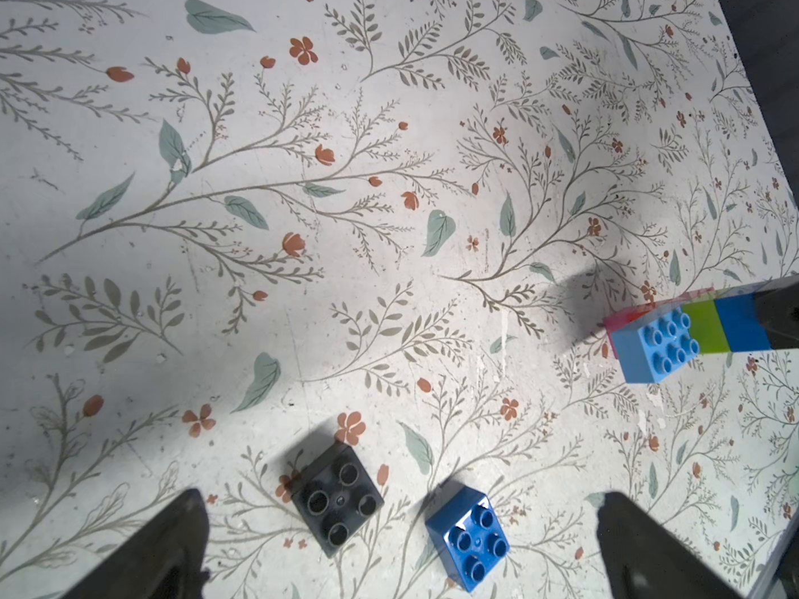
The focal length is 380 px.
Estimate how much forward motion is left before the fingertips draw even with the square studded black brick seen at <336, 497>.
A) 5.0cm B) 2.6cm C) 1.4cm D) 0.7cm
A
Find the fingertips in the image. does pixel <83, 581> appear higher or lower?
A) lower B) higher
A
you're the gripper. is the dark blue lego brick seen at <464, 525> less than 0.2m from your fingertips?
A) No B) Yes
B
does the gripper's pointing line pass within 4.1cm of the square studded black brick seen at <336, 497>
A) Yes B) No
B
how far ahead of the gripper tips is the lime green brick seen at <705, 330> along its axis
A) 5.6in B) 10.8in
A
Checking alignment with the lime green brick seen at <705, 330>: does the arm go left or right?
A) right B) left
A
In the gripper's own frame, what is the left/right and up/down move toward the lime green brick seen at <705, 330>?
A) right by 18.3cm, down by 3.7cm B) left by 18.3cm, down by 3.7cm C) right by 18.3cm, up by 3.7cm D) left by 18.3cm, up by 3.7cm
A
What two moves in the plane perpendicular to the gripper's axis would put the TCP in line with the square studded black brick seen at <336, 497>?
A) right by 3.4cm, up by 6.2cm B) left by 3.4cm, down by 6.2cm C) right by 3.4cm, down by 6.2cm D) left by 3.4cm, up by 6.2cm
B
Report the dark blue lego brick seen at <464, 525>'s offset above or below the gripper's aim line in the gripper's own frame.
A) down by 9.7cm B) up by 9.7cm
A
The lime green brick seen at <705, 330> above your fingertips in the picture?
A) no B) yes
B
